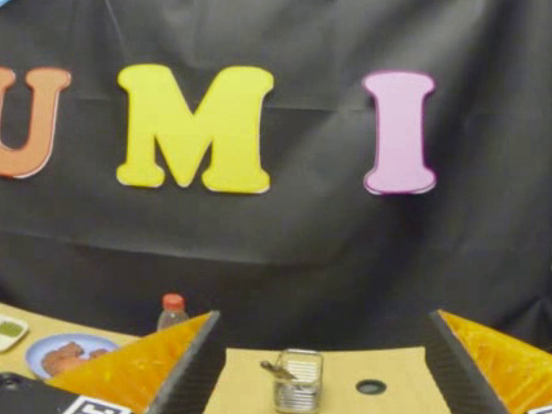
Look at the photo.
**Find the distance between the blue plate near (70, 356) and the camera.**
715 millimetres.

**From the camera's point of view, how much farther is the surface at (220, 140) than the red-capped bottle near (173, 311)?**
290 millimetres.

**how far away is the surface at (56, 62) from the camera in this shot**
894 millimetres.

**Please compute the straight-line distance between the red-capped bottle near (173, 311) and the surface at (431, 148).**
677 millimetres.

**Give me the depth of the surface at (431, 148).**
902 millimetres.

